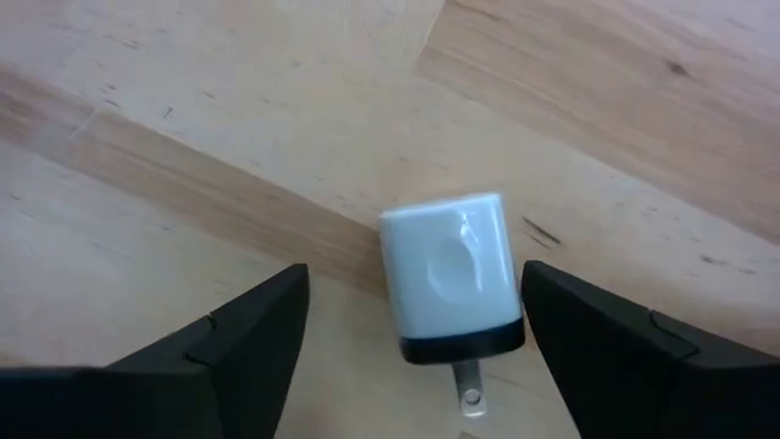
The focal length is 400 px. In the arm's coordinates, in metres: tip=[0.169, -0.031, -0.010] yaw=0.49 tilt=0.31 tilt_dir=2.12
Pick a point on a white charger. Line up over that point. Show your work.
White charger: pixel (445, 239)
Where the gripper would land: (427, 286)
Offset right in the image ≈ 0.003 m
Offset up in the image ≈ 0.014 m
Image right, in the arm's axes = (cos(yaw), sin(yaw)) = (cos(0.49), sin(0.49)) = (0.882, 0.471)
Image up, in the arm's axes = (-sin(yaw), cos(yaw)) = (-0.471, 0.882)
Move = offset right × image right + offset up × image up = 0.003 × (0.882, 0.471) + 0.014 × (-0.471, 0.882) = (-0.004, 0.014) m
Goal = tip + move = (0.169, -0.031) + (-0.004, 0.014) = (0.165, -0.017) m
Length of the move = √((-0.004)² + 0.014²) = 0.015 m
Lined up before moving (within 0.02 m)? 0.015 < 0.02, so yes
